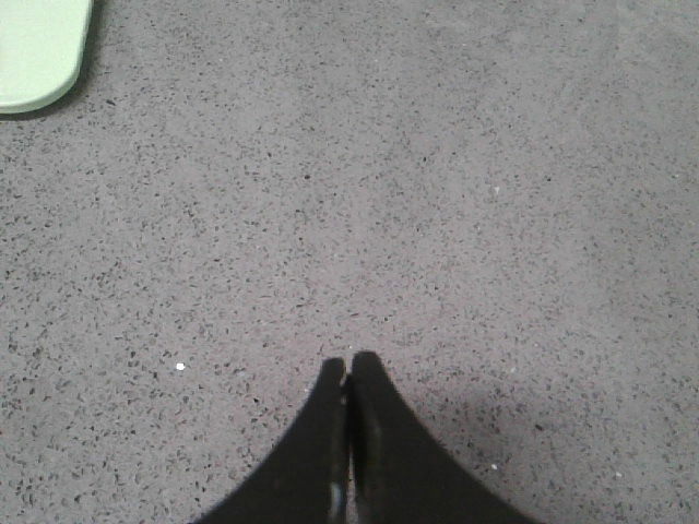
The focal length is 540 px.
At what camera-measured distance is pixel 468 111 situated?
34.9 cm

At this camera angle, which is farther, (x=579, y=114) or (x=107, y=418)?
(x=579, y=114)

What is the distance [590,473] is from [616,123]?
22.7 centimetres

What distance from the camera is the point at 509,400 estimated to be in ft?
0.84

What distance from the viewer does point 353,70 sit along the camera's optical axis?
1.170ft

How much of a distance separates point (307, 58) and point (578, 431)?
0.889 feet

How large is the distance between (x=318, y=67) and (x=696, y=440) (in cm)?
29.6

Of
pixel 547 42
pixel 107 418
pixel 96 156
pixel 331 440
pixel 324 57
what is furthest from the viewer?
pixel 547 42

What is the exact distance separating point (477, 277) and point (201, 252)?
0.479ft

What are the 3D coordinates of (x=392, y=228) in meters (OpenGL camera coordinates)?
(0.026, 0.011, -0.298)

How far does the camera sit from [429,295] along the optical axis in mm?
280

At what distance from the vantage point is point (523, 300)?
0.28 m

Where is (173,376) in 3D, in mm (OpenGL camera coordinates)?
(-78, -57, -244)

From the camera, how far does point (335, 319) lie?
267 mm

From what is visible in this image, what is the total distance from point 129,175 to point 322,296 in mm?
127

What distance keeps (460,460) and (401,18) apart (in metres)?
0.30

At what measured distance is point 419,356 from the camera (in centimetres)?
26.3

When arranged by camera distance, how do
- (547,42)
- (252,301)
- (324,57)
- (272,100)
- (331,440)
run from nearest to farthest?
1. (331,440)
2. (252,301)
3. (272,100)
4. (324,57)
5. (547,42)

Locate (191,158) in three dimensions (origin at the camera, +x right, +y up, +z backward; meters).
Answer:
(-0.088, 0.051, -0.305)

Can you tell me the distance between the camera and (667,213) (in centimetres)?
32.6

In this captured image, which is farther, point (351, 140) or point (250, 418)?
point (351, 140)

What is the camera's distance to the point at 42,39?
0.33 metres

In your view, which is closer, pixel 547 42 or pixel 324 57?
pixel 324 57
